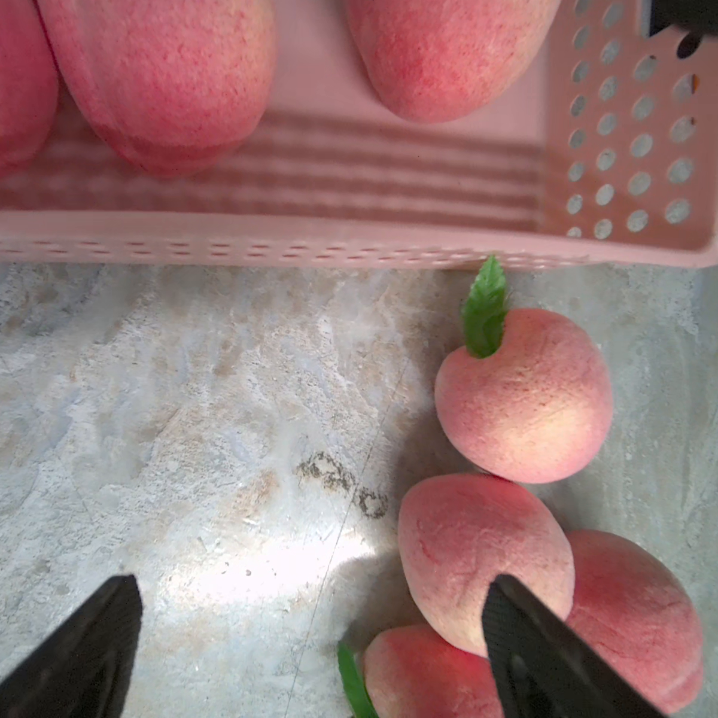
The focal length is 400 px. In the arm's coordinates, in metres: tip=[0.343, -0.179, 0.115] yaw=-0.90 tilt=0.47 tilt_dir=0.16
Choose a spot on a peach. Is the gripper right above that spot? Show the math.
Peach: pixel (480, 547)
Going straight down, the gripper lands at: (256, 460)
Offset right in the image ≈ 0.085 m
Offset up in the image ≈ -0.025 m
Image right, in the arm's axes = (cos(yaw), sin(yaw)) = (cos(-0.90), sin(-0.90)) = (0.622, -0.783)
Image up, in the arm's axes = (-sin(yaw), cos(yaw)) = (0.783, 0.622)
Move = offset right * image right + offset up * image up = 0.085 * (0.622, -0.783) + (-0.025) * (0.783, 0.622) = (0.033, -0.082) m
New position = tip + move = (0.343, -0.179) + (0.033, -0.082) = (0.376, -0.261) m
Distance to move = sqrt(0.033^2 + (-0.082)^2) = 0.088 m
Lined up (within 0.02 m)? 0.088 >= 0.02, so no
